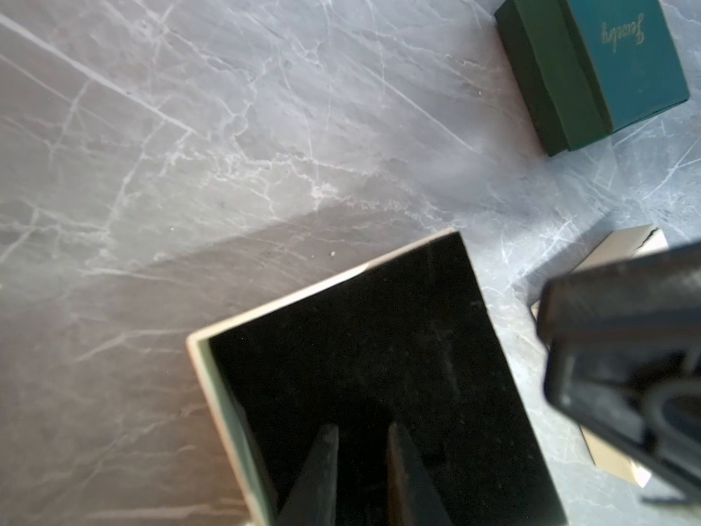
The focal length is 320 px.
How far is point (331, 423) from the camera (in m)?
0.10
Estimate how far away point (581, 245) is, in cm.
18.3
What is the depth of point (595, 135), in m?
0.15
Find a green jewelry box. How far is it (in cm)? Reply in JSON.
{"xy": [617, 56], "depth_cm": 15.4}
